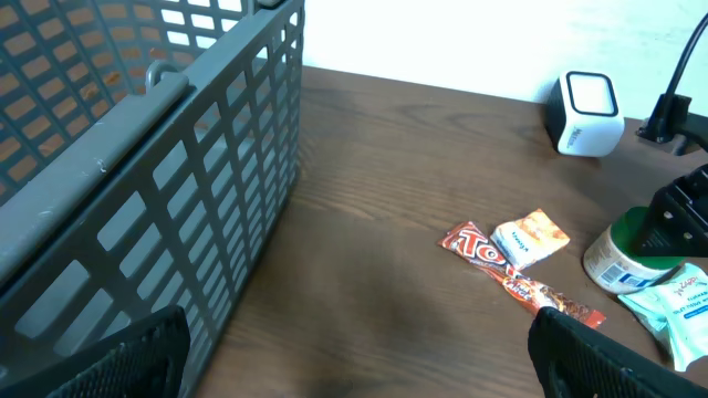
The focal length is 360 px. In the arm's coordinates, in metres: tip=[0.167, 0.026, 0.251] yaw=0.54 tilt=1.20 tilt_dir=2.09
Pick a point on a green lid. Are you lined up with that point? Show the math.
Green lid: pixel (625, 227)
Spot straight below the gripper: below the picture
Offset right in the picture ≈ 0.286 m
Offset up in the picture ≈ 0.188 m
Picture right, in the arm's axes = (cos(yaw), sin(yaw)) = (cos(0.54), sin(0.54)) = (0.858, 0.514)
Picture up, in the arm's axes = (-sin(yaw), cos(yaw)) = (-0.514, 0.858)
Move = offset right × picture right + offset up × picture up = 0.286 × (0.858, 0.514) + 0.188 × (-0.514, 0.858) = (0.149, 0.308) m
New position = tip + move = (0.167, 0.026) + (0.149, 0.308) = (0.316, 0.334) m
Length of the move = √(0.149² + 0.308²) = 0.342 m
Lined up (within 0.02 m)? 0.342 ≥ 0.02, so no
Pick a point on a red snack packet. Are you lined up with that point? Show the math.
Red snack packet: pixel (466, 241)
Spot straight below the gripper: below the picture
Offset right in the picture ≈ 0.142 m
Offset up in the picture ≈ 0.205 m
Picture right, in the arm's axes = (cos(yaw), sin(yaw)) = (cos(0.54), sin(0.54)) = (0.858, 0.514)
Picture up, in the arm's axes = (-sin(yaw), cos(yaw)) = (-0.514, 0.858)
Move = offset right × picture right + offset up × picture up = 0.142 × (0.858, 0.514) + 0.205 × (-0.514, 0.858) = (0.016, 0.249) m
New position = tip + move = (0.167, 0.026) + (0.016, 0.249) = (0.183, 0.275) m
Length of the move = √(0.016² + 0.249²) = 0.250 m
Lined up (within 0.02 m)? 0.250 ≥ 0.02, so no
